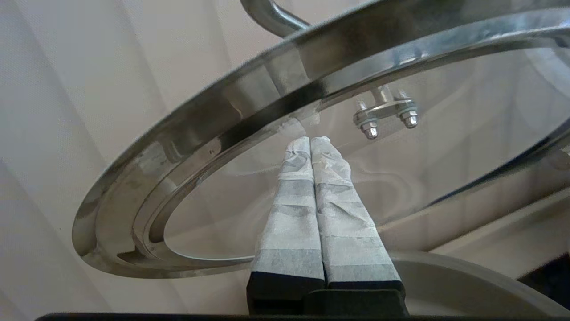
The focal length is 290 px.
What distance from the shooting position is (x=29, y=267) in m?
0.32

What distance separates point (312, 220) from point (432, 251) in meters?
0.48

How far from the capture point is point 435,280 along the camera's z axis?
33.7cm

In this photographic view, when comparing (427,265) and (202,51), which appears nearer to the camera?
(202,51)

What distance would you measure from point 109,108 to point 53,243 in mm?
166

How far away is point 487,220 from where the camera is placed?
1.617ft

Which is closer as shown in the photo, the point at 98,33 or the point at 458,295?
the point at 98,33

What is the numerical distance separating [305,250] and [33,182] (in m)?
0.33

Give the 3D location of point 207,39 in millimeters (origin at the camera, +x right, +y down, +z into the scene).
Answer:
(-76, -122, 284)

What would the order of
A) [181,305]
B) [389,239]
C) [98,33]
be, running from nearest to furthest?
[98,33] < [181,305] < [389,239]

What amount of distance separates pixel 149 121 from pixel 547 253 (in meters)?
0.57

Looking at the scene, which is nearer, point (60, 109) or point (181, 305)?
point (60, 109)

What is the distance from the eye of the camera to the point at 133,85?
0.28m

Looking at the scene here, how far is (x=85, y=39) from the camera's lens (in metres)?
0.26

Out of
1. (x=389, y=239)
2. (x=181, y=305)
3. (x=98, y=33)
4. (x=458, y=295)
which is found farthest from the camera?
(x=389, y=239)

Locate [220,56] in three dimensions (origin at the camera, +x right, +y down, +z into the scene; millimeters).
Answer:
(-66, -109, 293)

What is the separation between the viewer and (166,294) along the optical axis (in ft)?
1.24

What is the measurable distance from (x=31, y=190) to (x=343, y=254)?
0.34 metres

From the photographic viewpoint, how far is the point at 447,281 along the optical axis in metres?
0.33

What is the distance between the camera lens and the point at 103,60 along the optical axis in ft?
0.87

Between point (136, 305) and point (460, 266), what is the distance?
1.298 ft

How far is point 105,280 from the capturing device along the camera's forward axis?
0.35 meters

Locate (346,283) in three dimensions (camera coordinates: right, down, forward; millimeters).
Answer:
(15, 30, 72)
